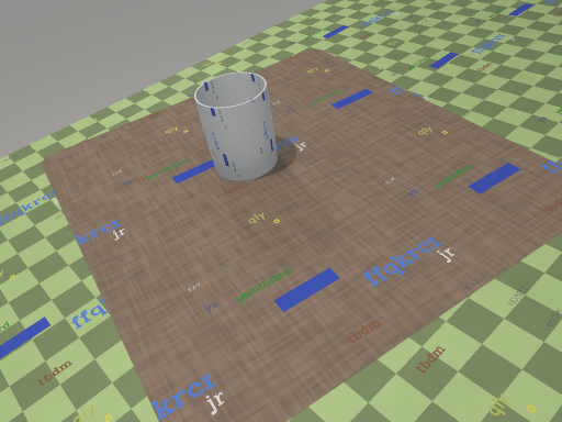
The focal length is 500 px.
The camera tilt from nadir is 49 degrees.
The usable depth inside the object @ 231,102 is 7.3 centimetres.
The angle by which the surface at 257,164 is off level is 88 degrees.
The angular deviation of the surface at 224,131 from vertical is 1 degree.
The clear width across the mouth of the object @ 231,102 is 5.9 centimetres.
